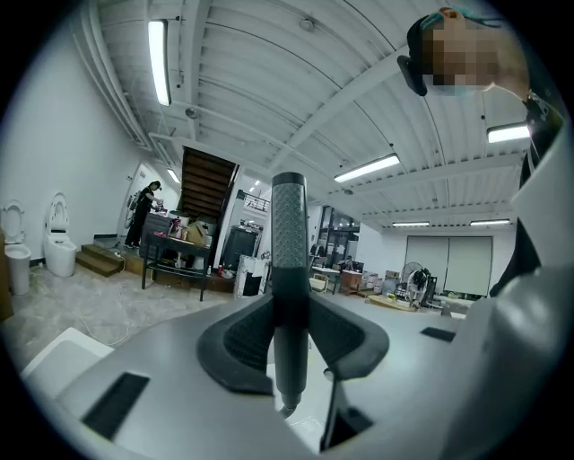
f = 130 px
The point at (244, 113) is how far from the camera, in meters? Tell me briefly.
Estimated at 1.6m.

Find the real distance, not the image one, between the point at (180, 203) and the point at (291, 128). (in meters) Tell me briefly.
That's roughly 3.7m.

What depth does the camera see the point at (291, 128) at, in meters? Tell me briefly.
Maybe 1.8m.

